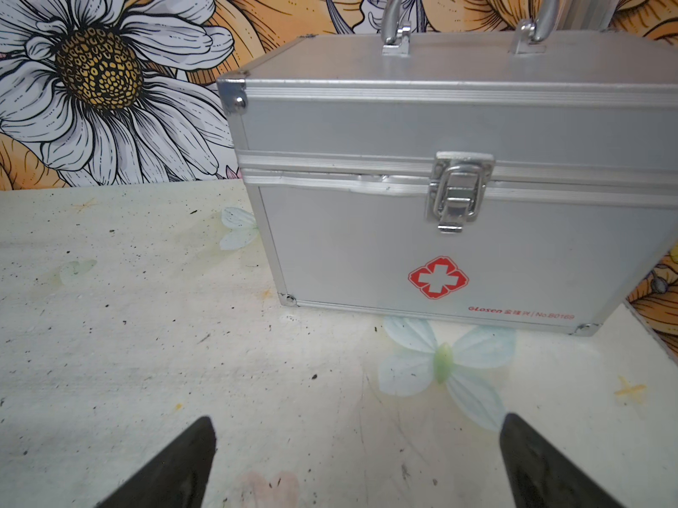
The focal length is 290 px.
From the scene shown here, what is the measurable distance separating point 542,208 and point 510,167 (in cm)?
3.0

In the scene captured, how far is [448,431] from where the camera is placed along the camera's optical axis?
170 millimetres

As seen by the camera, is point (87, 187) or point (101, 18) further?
point (87, 187)

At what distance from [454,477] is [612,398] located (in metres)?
0.12

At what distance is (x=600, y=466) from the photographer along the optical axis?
0.15 meters

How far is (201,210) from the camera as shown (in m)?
0.38

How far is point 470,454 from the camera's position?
0.16 m

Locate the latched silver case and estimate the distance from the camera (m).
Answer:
(463, 246), 0.169 m

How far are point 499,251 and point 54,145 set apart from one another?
0.59 m

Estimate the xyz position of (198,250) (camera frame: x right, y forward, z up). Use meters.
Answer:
(-0.150, 0.318, 0.002)

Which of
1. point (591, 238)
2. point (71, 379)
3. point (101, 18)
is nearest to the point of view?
point (591, 238)

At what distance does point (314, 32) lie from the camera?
0.35m

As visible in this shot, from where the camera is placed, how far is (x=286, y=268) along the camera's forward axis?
211mm

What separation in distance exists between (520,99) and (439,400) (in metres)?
0.17

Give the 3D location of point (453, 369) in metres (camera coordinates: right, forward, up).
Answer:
(0.083, 0.197, -0.078)

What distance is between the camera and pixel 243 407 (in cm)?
19.2

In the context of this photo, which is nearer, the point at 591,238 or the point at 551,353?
the point at 591,238

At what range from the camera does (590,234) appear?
0.15m
